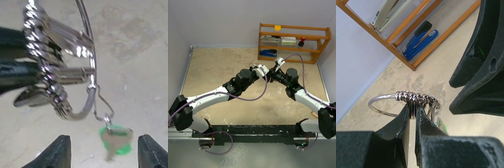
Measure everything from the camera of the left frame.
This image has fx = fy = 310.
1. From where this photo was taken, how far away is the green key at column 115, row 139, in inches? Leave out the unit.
15.2
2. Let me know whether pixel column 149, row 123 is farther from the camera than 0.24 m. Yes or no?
yes
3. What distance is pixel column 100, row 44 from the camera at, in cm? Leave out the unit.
50.6
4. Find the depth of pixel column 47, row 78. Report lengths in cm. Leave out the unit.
13.1
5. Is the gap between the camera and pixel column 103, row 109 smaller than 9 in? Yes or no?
no
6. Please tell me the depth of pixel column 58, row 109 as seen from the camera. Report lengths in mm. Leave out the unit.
141
